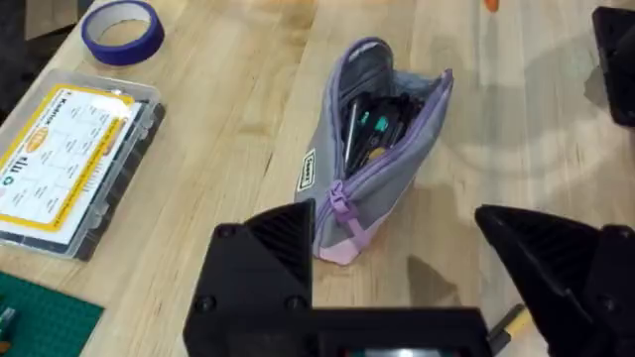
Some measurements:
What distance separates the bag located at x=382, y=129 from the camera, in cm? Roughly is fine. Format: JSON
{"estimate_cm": 40}
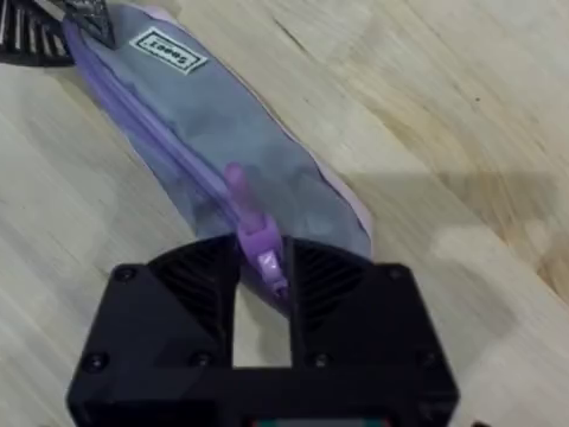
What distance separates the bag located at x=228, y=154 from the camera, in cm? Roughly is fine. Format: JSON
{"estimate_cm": 21}
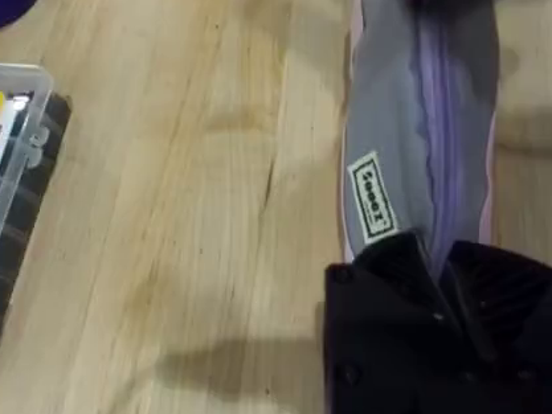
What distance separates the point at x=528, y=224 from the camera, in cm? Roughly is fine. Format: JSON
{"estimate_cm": 27}
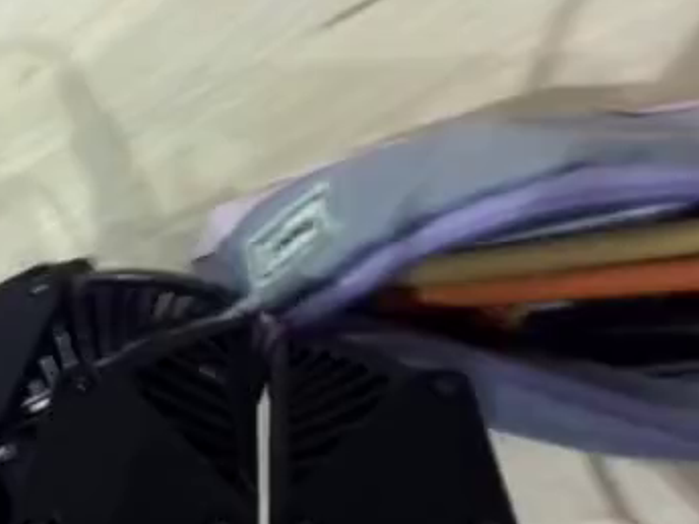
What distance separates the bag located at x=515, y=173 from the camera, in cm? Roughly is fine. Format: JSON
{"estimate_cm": 19}
